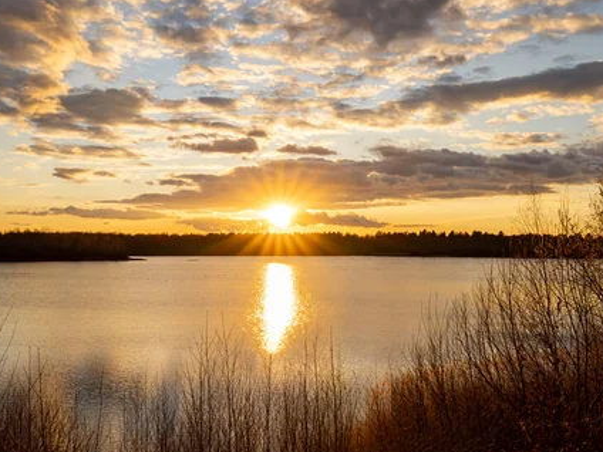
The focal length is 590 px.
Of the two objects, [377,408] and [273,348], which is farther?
[273,348]

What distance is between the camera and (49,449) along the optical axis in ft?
35.9

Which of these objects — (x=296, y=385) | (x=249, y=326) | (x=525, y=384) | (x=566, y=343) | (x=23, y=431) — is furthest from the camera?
(x=249, y=326)

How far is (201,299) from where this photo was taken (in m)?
60.7

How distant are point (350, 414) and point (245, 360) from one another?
41.9ft

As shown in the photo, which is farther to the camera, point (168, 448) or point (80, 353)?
point (80, 353)

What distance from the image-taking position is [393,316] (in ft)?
147

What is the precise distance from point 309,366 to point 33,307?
32.3m

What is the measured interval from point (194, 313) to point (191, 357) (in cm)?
1912

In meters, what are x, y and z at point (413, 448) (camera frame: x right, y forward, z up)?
(2.71, 14.30, -5.41)

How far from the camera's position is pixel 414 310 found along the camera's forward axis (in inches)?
1872

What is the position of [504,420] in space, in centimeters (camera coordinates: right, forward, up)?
(549, 1603, -527)

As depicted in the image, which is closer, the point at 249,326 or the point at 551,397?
the point at 551,397

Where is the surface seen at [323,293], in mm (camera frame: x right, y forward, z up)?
(2516, 67951, -7788)

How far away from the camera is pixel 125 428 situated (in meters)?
16.5

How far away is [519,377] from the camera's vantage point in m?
16.2

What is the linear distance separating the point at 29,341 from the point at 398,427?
82.1ft

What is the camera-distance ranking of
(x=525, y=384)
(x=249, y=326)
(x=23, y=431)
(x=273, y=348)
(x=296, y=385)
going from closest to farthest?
(x=23, y=431), (x=525, y=384), (x=296, y=385), (x=273, y=348), (x=249, y=326)

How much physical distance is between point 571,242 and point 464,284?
50196 mm

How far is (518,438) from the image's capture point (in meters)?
15.2

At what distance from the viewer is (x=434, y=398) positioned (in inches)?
633

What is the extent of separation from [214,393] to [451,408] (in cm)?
759

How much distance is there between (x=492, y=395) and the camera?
16814 millimetres
